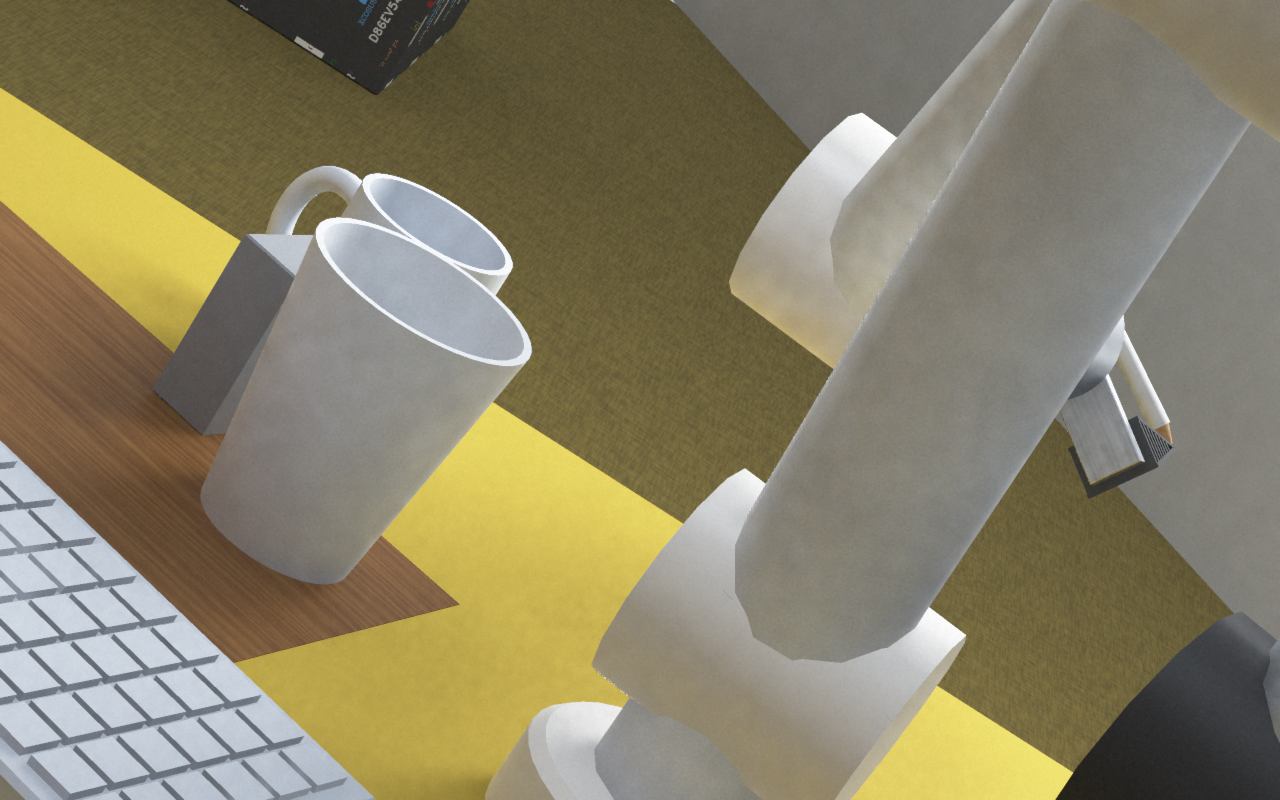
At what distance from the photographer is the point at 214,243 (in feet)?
4.146

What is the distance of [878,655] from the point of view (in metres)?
0.920

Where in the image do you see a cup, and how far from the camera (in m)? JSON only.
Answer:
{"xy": [356, 399], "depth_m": 1.008}

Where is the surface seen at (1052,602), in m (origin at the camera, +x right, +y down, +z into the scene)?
(0.508, 0.249, 3.794)

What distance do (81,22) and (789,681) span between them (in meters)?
2.823

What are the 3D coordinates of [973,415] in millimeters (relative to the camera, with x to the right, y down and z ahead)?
(92, 4, 854)

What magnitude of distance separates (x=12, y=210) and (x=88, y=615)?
0.308 m

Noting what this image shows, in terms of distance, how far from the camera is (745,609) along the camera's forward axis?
0.922 meters

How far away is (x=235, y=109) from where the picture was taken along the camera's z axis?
364.7 cm

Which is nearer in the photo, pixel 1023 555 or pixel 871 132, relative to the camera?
pixel 871 132

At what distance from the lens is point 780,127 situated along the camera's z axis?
201.03 inches

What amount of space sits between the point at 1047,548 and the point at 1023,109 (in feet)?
10.498

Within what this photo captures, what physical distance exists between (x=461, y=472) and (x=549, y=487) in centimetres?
5.1

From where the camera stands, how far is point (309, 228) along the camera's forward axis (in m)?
3.445

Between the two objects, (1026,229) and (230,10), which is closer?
(1026,229)

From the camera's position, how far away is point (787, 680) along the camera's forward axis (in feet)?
3.015

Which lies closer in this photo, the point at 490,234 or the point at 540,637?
the point at 540,637

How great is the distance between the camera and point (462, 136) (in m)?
4.065
